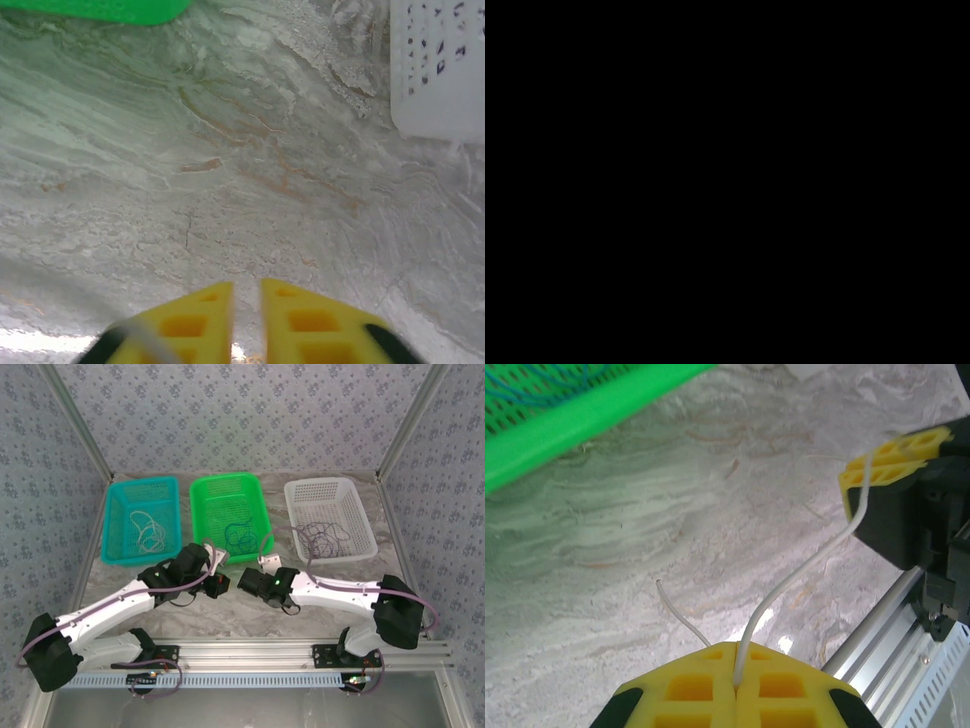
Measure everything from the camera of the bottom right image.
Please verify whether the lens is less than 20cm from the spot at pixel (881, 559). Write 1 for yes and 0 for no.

0

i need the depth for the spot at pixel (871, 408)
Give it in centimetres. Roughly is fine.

37cm

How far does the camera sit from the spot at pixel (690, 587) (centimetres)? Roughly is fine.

23cm

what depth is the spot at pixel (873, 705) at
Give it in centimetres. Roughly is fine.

29cm

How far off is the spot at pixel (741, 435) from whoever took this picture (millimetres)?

272mm

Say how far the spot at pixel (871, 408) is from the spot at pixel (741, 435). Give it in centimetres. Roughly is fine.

20cm

